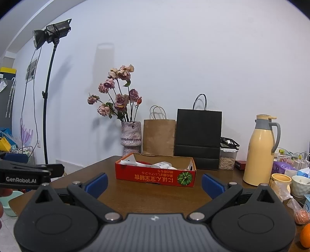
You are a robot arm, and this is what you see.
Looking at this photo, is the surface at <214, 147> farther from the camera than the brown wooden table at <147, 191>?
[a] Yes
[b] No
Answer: [a] Yes
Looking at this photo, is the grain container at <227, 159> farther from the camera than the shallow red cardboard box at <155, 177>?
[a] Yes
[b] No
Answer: [a] Yes
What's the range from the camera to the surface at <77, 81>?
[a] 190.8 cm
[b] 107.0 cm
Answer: [b] 107.0 cm
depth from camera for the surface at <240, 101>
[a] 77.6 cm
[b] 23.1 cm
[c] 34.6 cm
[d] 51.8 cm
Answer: [a] 77.6 cm
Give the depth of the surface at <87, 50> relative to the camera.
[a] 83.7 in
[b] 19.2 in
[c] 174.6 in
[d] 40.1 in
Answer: [d] 40.1 in
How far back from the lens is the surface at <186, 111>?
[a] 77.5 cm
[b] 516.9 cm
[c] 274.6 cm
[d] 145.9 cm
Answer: [a] 77.5 cm
